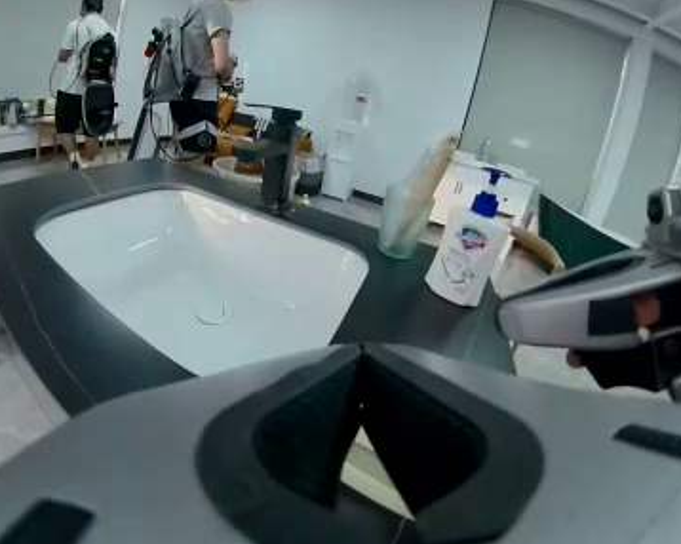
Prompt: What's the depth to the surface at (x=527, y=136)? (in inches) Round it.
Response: approximately 92in

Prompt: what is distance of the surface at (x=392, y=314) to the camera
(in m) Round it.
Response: approximately 0.31m

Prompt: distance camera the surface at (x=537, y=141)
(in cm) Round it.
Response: approximately 233cm

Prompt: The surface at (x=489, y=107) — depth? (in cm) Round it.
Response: approximately 234cm

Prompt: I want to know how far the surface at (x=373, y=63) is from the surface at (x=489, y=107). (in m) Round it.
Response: approximately 1.31m

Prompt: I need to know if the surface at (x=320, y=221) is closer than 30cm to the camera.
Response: no

